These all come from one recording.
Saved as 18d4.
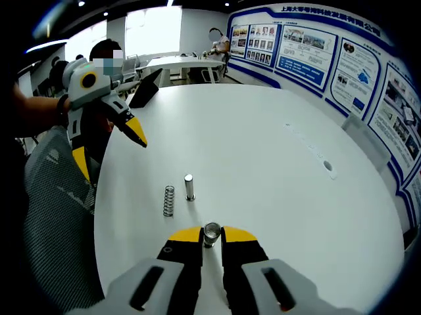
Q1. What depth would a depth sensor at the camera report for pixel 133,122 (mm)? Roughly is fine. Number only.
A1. 166

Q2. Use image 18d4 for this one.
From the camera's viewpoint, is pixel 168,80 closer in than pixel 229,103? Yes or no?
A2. No

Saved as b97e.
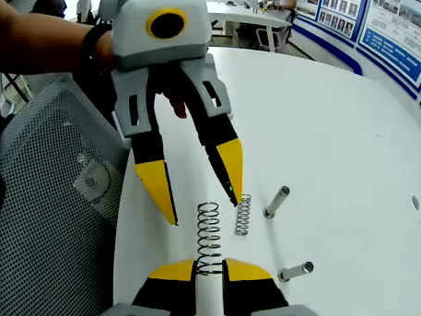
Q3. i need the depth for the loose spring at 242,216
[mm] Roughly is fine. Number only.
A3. 232

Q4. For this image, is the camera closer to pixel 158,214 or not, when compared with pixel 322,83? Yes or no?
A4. Yes

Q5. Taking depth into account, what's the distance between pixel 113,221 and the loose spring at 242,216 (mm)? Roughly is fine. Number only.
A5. 179

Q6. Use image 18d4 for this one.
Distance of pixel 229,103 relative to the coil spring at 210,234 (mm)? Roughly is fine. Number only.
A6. 500

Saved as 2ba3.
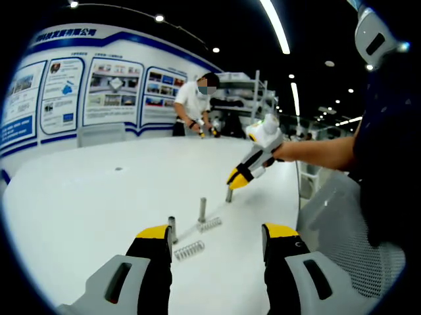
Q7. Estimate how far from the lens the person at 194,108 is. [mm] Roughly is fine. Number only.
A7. 1440

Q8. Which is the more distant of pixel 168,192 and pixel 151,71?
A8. pixel 151,71

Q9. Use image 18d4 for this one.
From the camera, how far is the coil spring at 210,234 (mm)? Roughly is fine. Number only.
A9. 114

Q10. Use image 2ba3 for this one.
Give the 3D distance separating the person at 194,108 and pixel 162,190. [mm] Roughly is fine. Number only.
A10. 1255

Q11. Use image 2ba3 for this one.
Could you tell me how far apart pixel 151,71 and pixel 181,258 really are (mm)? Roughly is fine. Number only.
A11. 2626

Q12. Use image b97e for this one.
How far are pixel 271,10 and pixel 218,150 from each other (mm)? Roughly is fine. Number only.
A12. 2690

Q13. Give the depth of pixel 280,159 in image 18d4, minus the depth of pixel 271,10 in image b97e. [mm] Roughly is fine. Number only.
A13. -1566

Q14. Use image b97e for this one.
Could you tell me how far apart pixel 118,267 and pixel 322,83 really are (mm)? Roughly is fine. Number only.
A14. 695

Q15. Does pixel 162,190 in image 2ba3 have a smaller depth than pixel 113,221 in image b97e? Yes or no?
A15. No

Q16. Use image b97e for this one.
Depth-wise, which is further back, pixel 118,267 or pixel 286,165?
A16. pixel 286,165

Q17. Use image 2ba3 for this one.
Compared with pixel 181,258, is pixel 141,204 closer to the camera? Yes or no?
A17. No

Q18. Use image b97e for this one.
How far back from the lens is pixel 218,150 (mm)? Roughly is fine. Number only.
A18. 139

